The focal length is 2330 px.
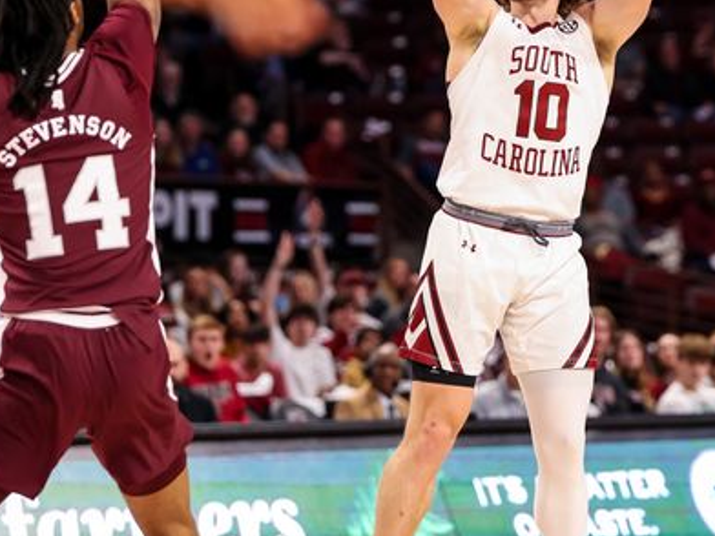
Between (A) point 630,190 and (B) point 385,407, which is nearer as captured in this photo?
(B) point 385,407

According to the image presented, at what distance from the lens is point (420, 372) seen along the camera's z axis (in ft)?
24.4

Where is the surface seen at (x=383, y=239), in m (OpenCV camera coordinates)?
(0.22, -0.24, 19.71)

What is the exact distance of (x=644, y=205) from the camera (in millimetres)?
20502

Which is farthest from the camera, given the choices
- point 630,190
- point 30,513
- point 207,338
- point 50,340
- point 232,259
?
point 630,190

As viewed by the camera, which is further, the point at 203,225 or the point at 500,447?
the point at 203,225

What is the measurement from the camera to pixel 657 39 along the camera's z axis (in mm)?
23689

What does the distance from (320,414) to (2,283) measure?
8.79 meters

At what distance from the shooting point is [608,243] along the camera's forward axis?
1938cm

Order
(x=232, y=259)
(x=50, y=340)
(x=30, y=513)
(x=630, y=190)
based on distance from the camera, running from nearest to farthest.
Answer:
1. (x=50, y=340)
2. (x=30, y=513)
3. (x=232, y=259)
4. (x=630, y=190)

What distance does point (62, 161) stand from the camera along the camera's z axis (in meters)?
5.72

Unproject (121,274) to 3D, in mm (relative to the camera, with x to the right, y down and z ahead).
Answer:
(-573, 15, 5723)

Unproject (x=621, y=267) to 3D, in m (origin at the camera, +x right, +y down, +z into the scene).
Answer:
(2.19, -0.01, 19.34)

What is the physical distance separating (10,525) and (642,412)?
15.2 ft

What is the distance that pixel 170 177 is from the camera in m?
18.3

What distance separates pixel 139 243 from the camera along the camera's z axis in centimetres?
581

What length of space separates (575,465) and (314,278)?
32.8 ft

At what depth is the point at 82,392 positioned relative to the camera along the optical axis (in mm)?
5600

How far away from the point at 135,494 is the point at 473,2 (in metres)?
2.37

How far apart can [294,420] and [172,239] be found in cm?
555

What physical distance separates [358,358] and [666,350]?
2144 millimetres

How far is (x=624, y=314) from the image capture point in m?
19.4

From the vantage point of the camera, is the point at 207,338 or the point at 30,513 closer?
the point at 30,513
